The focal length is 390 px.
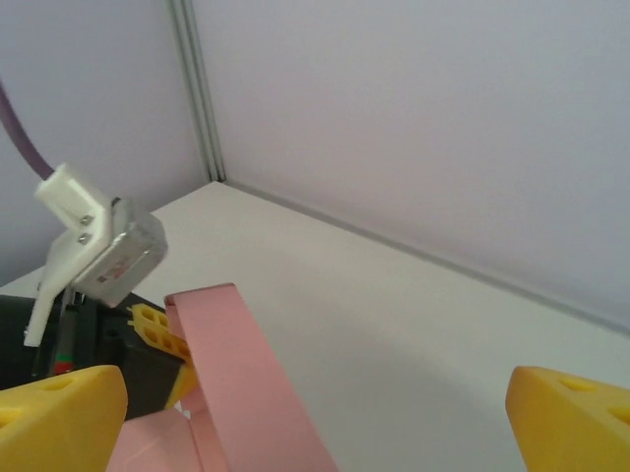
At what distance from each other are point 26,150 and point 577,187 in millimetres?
536

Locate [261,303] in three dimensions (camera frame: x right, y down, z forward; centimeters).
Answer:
(-7.9, 9.7, 54.7)

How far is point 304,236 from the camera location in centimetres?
68.2

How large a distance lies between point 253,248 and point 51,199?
18.61 inches

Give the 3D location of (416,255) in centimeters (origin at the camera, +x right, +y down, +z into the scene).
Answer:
(16.1, 3.2, 62.3)

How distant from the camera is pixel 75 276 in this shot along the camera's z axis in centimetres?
17.7

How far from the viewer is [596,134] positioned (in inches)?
16.66

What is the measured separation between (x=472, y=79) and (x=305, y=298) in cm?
36.2

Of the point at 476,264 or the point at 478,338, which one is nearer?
the point at 478,338

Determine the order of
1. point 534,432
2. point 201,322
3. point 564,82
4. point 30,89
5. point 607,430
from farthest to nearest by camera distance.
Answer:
point 30,89 > point 564,82 > point 201,322 > point 534,432 > point 607,430

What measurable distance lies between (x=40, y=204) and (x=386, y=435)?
2.175 ft

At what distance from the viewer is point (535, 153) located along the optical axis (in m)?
0.473

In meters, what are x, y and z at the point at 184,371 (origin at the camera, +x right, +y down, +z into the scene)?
(-0.077, 0.079, 0.221)

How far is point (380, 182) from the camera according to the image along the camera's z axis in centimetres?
64.7

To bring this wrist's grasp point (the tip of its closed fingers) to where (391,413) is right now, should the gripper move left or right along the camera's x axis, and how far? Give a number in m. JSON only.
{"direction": "right", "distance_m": 0.077}

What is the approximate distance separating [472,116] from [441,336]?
11.27 inches

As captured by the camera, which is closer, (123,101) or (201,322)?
(201,322)

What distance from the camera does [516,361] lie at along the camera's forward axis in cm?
44.4

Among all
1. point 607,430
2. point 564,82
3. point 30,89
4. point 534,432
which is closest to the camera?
point 607,430

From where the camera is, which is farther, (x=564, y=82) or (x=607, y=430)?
(x=564, y=82)

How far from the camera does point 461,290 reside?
54.7 cm

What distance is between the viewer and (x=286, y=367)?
0.456m

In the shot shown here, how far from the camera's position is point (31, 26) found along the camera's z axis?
0.582 metres

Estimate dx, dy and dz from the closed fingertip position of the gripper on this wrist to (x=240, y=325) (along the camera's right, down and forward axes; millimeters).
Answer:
(-43, 14, 117)

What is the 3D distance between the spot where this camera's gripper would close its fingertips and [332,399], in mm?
355

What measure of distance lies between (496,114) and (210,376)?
459 mm

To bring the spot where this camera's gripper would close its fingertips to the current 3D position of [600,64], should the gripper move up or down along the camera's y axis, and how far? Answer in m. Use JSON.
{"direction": "up", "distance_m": 0.211}
